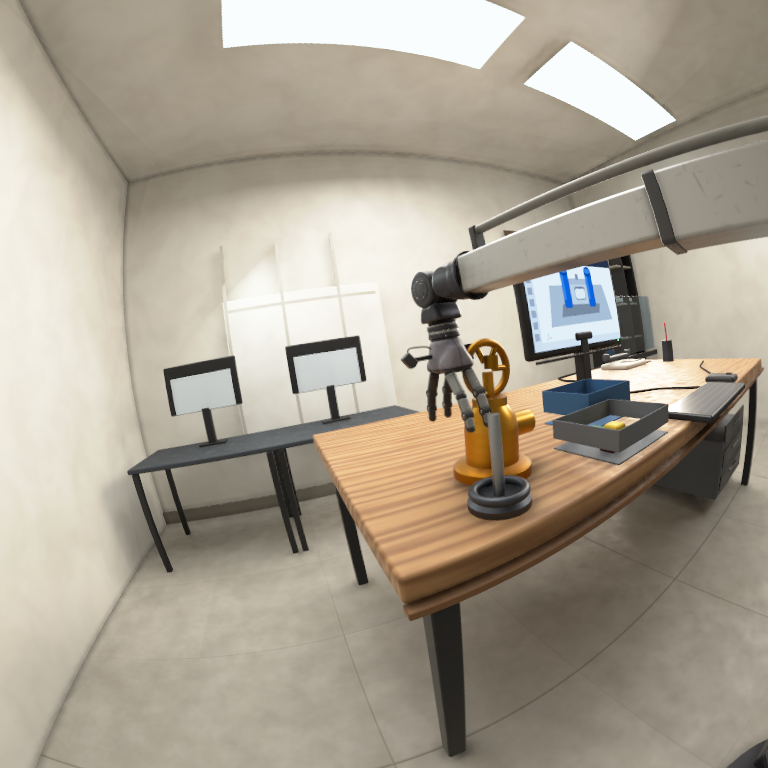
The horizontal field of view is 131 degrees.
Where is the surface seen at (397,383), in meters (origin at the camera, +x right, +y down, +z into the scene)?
(0.109, -0.004, 2.716)

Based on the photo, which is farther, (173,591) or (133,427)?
(133,427)

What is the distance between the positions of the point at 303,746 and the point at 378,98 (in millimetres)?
3346

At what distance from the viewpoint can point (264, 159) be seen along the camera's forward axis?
7.546ft

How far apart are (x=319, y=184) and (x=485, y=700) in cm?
328.3

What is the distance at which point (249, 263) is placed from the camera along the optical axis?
7.634 feet

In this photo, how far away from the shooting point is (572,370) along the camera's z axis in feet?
10.954

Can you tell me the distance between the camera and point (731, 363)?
1.098 m

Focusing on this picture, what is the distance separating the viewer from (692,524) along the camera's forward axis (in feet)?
3.485

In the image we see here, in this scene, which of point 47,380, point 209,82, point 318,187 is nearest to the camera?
point 47,380

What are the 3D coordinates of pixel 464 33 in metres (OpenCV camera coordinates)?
(0.468, -2.039, 1.151)

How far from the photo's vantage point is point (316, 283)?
2492 millimetres

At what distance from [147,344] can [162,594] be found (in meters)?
1.758

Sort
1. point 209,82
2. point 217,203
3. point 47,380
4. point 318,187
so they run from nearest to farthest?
1. point 47,380
2. point 209,82
3. point 217,203
4. point 318,187

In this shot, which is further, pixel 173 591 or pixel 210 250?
pixel 210 250

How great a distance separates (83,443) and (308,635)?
59.32 inches

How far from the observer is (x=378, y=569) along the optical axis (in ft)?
4.850

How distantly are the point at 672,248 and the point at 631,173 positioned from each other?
3.850 meters

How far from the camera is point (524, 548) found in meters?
0.425

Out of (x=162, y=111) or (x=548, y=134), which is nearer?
(x=162, y=111)

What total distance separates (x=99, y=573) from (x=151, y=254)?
224.8cm

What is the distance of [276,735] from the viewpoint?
22.00 inches

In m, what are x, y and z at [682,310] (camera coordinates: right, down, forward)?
(2.955, -0.728, 2.352)
